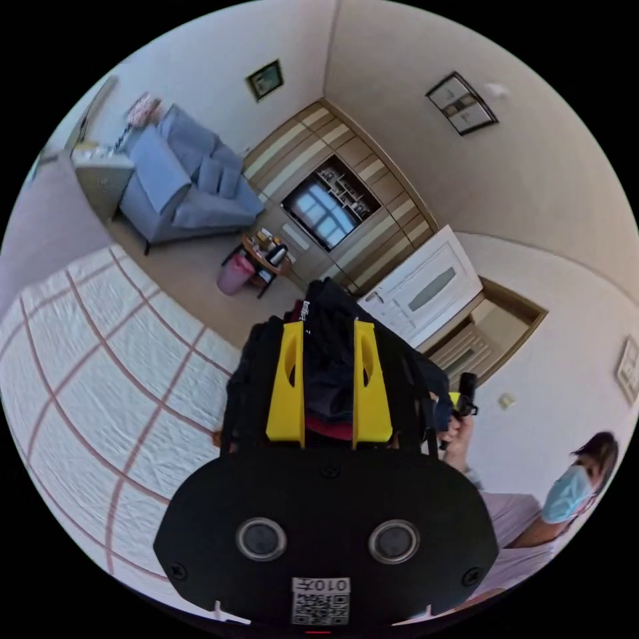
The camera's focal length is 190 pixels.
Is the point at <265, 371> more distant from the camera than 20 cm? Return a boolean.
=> false
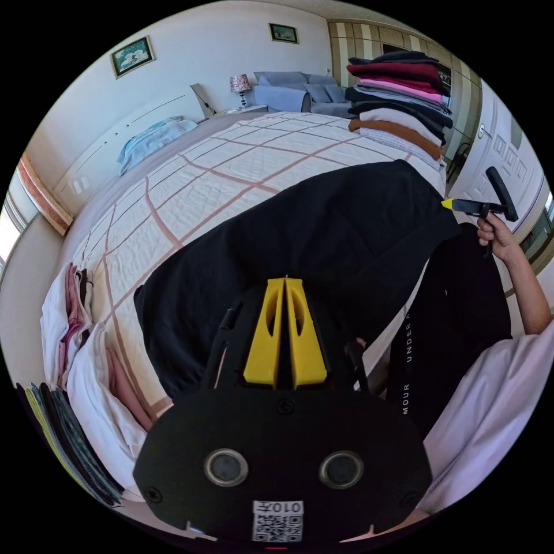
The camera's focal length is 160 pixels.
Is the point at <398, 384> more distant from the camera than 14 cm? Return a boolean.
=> true
